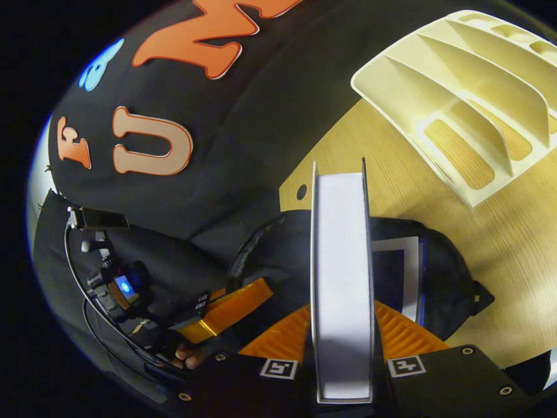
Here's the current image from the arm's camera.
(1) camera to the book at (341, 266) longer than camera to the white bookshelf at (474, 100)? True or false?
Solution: false
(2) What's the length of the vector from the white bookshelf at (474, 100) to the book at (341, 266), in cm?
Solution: 41.7
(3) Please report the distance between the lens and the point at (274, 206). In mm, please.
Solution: 912
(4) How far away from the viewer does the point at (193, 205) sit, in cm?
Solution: 81.8
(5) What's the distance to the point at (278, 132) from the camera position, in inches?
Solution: 23.2
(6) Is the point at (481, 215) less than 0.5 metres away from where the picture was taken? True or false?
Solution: true
